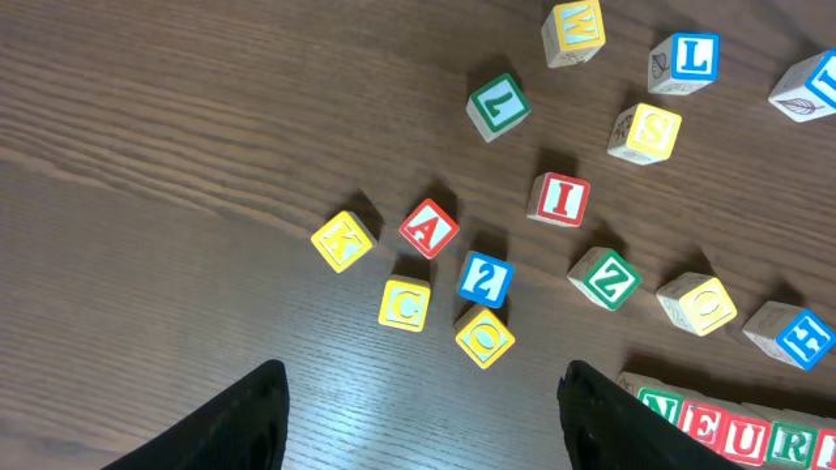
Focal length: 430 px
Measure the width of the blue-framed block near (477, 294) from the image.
The blue-framed block near (477, 294) is approximately 1.2 inches in width.
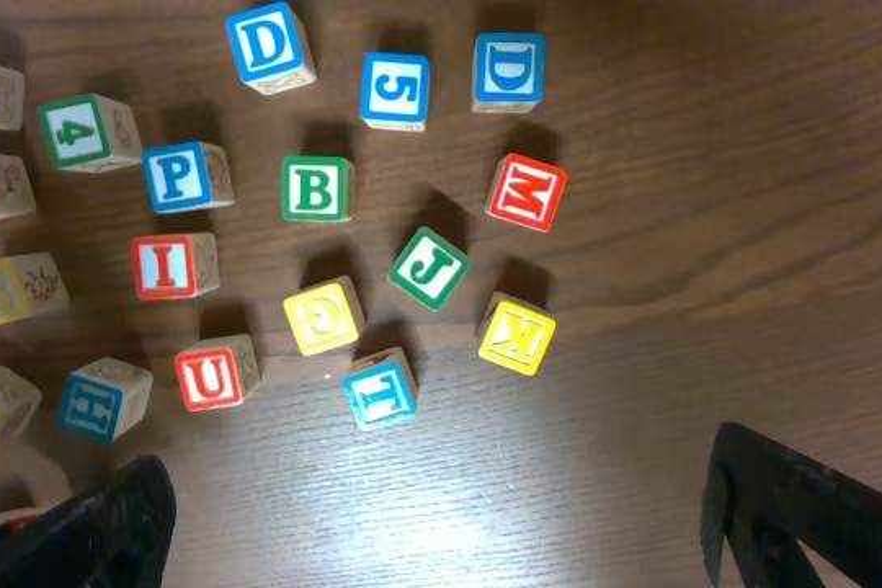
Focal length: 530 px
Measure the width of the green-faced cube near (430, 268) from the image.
The green-faced cube near (430, 268) is approximately 1.2 inches in width.
